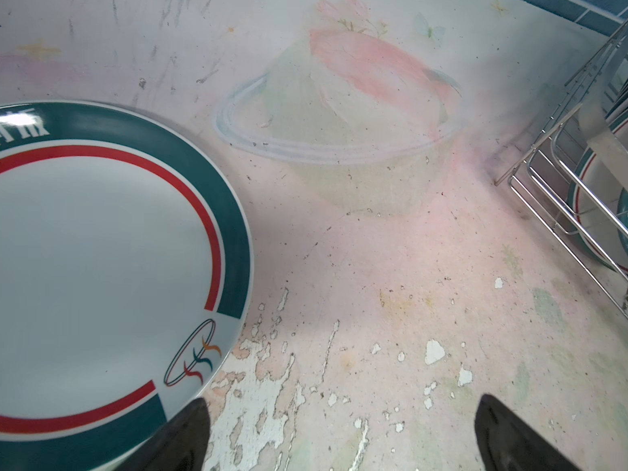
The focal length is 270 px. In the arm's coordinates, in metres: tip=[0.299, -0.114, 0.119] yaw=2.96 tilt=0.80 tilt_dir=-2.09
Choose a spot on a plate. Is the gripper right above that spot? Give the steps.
Plate: at (107, 242)
Where the gripper would land: (288, 370)
Error right in the picture ≈ -0.123 m
Error up in the picture ≈ 0.078 m
Picture right, in the arm's axes = (cos(yaw), sin(yaw)) = (cos(2.96), sin(2.96)) = (-0.984, 0.181)
Picture up, in the arm's axes = (-sin(yaw), cos(yaw)) = (-0.181, -0.984)
Move = error right * picture right + error up * picture up = -0.123 * (-0.984, 0.181) + 0.078 * (-0.181, -0.984) = (0.107, -0.099) m
Goal = tip + move = (0.299, -0.114) + (0.107, -0.099) = (0.406, -0.213) m
Length of the move = sqrt(0.107^2 + (-0.099)^2) = 0.146 m
Lined up (within 0.02 m)? 0.146 >= 0.02, so no
